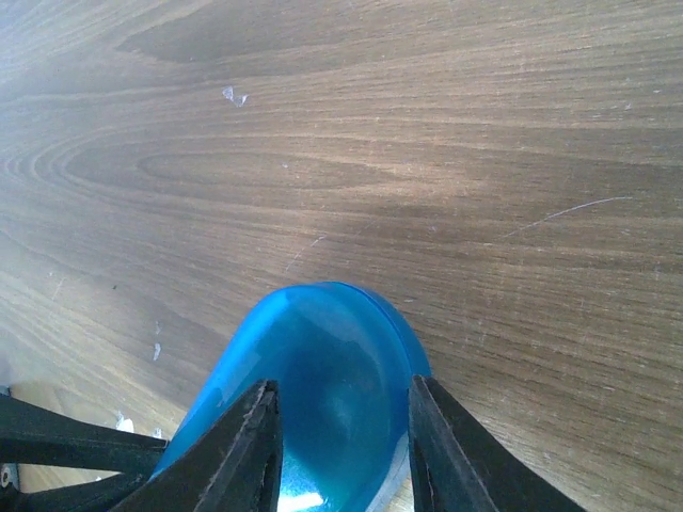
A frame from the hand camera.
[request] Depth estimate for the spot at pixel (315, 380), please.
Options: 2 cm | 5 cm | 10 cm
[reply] 10 cm
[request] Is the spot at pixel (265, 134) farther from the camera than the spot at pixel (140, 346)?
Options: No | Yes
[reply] No
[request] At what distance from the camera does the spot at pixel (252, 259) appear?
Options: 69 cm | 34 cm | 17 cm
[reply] 17 cm
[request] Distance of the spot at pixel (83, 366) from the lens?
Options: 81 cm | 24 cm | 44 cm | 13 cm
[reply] 24 cm
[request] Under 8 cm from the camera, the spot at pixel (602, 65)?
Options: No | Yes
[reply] No
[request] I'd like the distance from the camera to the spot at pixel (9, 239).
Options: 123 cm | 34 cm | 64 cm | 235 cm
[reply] 34 cm
